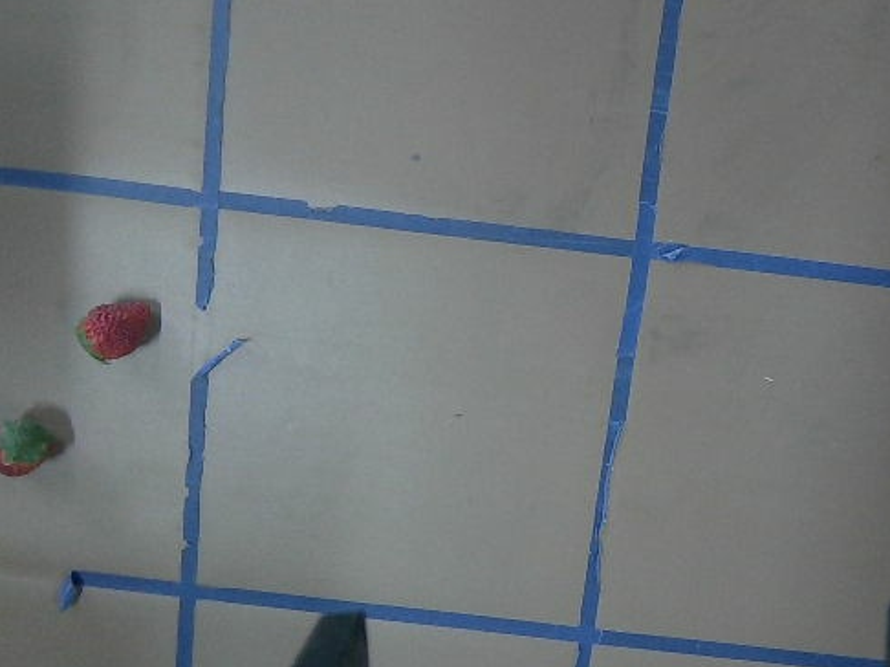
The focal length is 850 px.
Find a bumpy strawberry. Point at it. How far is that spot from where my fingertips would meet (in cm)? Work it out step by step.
Where the fingertips would meet: pixel (622, 626), depth ~ 16.0 cm
Bumpy strawberry: pixel (118, 327), depth ~ 46.5 cm
Forward = object depth - fingertip depth = 46.5 - 16.0 = 30.5 cm
Right of the fingertips ~ -25.3 cm
Down from the fingertips ~ -5.4 cm
Total distance = sqrt(forward**2 + right**2 + down**2) = sqrt(30.5**2 + (-25.3)**2 + (-5.4)**2) = 40.0 cm
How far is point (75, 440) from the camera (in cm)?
50.0
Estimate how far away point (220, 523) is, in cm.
50.8
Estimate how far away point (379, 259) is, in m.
0.481
